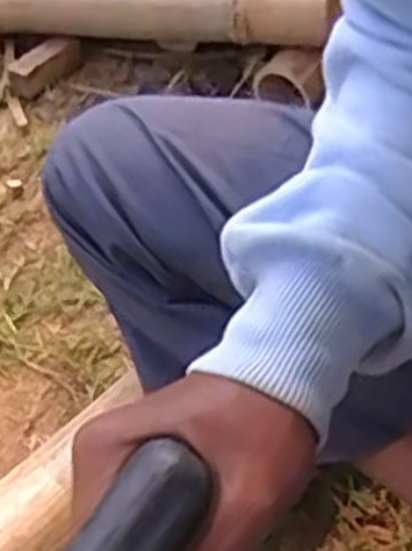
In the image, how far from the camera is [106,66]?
105.5 centimetres

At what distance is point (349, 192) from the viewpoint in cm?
37.4

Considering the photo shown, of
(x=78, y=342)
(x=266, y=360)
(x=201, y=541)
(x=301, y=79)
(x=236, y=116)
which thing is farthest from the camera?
(x=301, y=79)

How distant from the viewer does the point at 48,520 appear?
536 mm

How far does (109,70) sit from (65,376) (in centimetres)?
40.4

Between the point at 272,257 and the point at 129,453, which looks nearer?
the point at 129,453

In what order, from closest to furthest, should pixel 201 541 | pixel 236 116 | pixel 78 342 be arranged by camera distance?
pixel 201 541, pixel 236 116, pixel 78 342

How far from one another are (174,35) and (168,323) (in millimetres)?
587

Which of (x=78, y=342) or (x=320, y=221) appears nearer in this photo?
(x=320, y=221)

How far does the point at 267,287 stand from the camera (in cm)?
36.9

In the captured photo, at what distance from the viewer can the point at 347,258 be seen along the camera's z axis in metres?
0.360

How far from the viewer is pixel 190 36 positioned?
1.037 meters

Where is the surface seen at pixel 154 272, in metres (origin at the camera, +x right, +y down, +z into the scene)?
(-0.029, -0.001, 0.539)

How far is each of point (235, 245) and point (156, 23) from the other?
27.03 inches

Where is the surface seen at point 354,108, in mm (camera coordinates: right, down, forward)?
(64, -71, 414)

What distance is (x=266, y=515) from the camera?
1.054ft

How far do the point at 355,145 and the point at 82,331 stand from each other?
48.4 cm

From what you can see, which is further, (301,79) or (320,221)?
(301,79)

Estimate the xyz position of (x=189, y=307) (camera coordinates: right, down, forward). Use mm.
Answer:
(-9, 18, 527)

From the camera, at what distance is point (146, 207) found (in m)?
0.549

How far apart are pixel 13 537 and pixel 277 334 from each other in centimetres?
25.4

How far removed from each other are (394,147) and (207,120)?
188mm

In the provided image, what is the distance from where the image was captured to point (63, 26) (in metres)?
1.055
